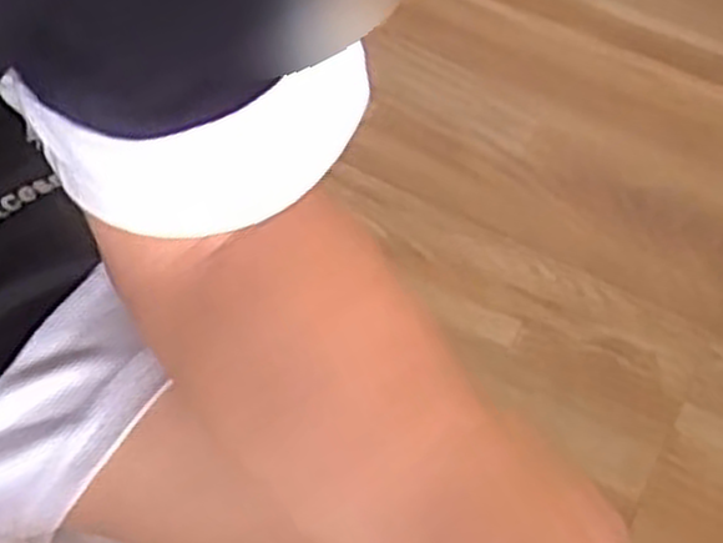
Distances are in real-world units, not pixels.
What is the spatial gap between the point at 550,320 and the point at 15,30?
0.749 metres

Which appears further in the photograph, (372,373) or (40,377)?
(40,377)

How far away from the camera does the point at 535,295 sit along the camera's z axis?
96.7 cm

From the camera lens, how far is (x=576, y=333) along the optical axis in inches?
37.18

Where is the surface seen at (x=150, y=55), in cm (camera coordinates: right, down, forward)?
(-5.7, -5.8, 26.9)

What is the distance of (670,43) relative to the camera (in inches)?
43.69

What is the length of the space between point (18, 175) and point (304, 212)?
158 millimetres

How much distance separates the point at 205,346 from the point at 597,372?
25.82 inches

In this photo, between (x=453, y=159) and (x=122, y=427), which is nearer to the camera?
(x=122, y=427)

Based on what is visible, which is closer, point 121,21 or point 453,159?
point 121,21

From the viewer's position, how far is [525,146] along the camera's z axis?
102.6cm

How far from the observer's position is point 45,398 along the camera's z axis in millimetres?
393

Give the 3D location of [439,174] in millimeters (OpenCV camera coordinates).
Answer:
(82, -103, 1046)

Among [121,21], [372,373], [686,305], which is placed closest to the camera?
[121,21]

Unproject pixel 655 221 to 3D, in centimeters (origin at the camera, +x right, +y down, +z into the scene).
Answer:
(29.5, -5.0, 99.2)

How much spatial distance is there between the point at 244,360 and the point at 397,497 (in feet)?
0.220

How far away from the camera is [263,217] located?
33.3 cm

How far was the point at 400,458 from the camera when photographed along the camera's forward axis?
30.1 cm

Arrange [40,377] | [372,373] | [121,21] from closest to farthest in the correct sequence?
[121,21], [372,373], [40,377]

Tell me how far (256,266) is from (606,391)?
2.141ft

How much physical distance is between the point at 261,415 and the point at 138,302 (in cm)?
6.6

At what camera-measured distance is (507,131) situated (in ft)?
3.415

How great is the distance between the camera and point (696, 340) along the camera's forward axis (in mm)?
923
